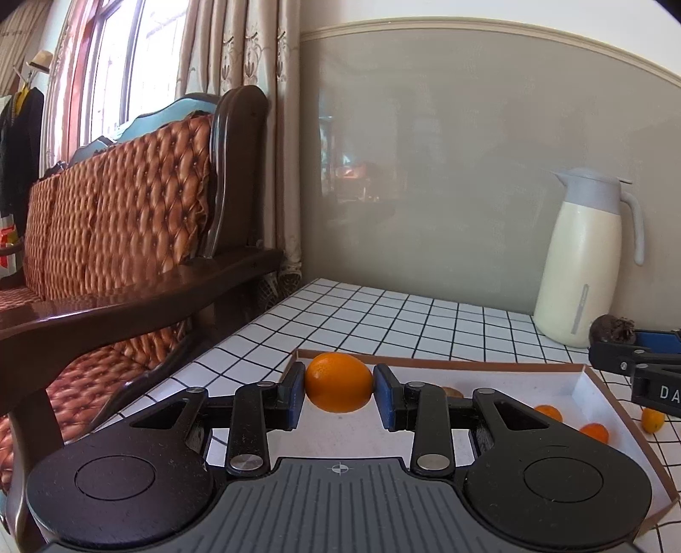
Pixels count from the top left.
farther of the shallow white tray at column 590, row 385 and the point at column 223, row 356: The point at column 223, row 356
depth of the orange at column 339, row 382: 13.6 cm
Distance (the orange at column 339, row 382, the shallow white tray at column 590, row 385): 31.4 cm
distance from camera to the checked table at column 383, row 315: 51.1 cm
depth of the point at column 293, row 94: 56.2 cm
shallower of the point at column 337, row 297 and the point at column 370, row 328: The point at column 370, row 328
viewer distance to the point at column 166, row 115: 60.0 cm
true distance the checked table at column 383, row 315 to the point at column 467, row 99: 43.2 cm
